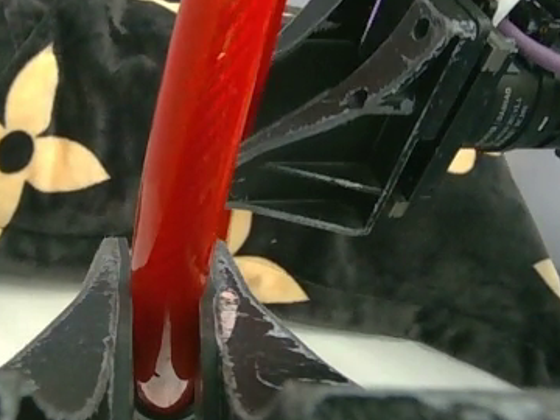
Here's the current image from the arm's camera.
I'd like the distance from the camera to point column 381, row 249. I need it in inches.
about 23.4 in
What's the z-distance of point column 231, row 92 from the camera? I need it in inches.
about 3.3 in
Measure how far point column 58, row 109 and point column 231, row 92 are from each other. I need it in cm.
about 47.0 cm
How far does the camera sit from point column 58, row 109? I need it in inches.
about 20.3 in
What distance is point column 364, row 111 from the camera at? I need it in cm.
about 24.8 cm
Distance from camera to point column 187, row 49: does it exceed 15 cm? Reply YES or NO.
NO
